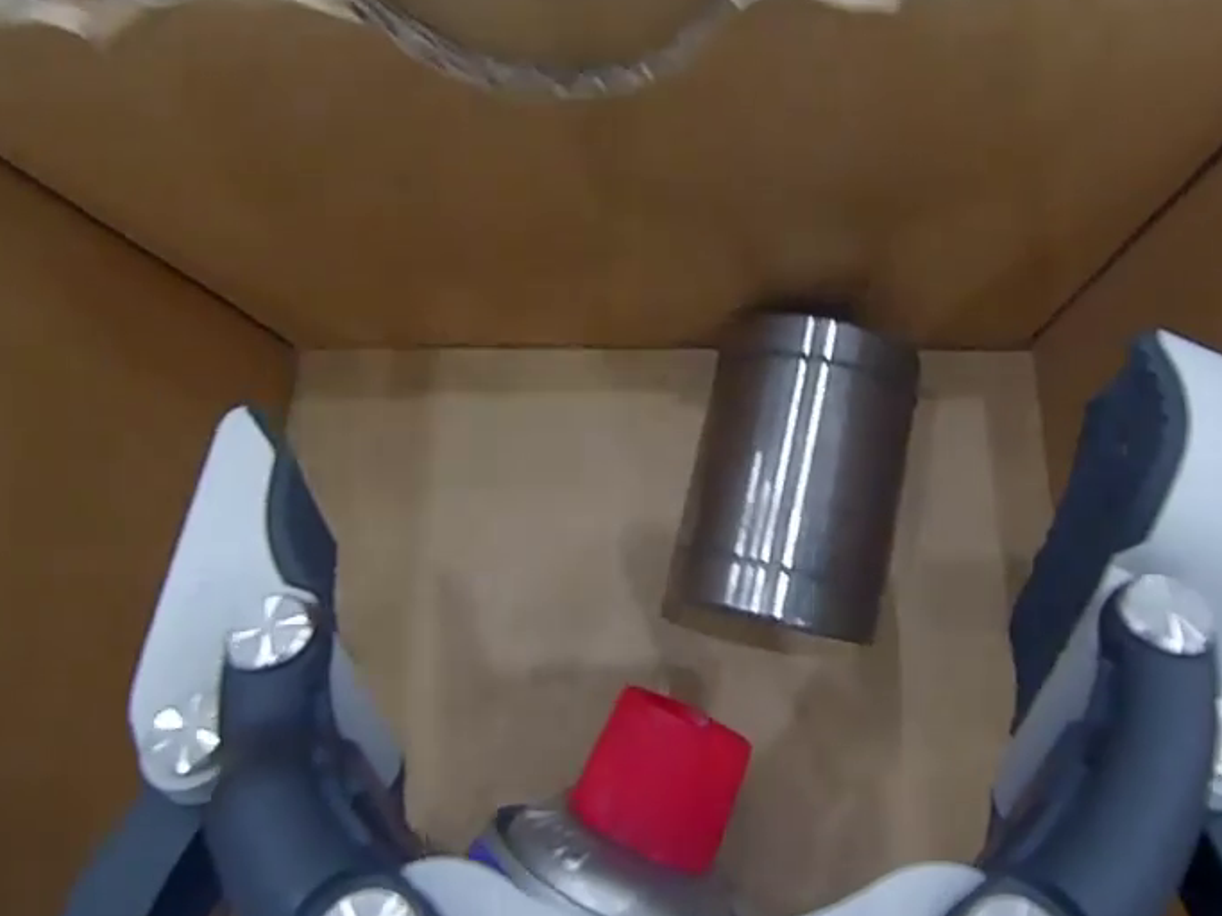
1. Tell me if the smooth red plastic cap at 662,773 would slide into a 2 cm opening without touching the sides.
No.
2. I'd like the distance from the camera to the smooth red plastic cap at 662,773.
17.6 cm.
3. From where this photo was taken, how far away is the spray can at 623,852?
16.9 cm.
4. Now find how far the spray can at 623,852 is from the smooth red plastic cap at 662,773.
1.6 cm.
